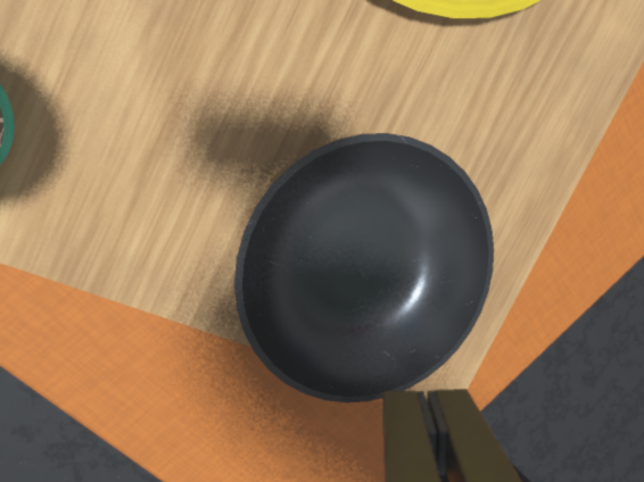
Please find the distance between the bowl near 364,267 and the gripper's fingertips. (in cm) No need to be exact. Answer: Around 14cm.
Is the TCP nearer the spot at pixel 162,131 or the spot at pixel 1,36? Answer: The spot at pixel 162,131.
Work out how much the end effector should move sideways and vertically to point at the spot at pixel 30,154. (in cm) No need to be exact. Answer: Left: 13cm, then up: 5cm.
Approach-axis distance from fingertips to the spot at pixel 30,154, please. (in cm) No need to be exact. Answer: Around 10cm.
